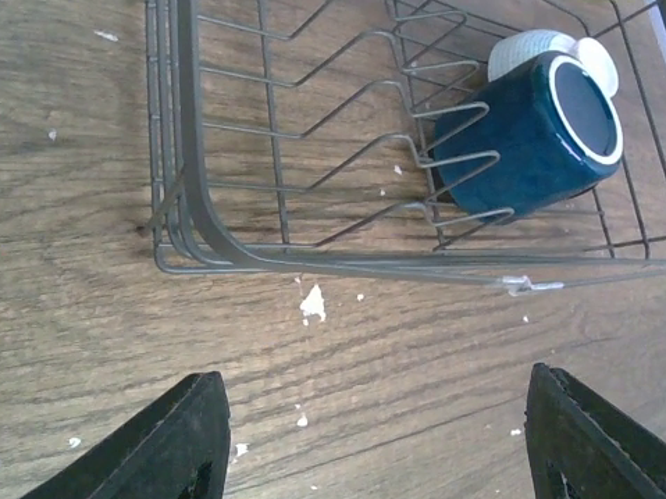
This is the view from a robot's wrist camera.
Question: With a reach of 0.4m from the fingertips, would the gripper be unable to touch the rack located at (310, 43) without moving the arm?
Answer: No

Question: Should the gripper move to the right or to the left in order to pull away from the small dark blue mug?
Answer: Left

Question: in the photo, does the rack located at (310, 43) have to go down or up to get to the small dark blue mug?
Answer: Down

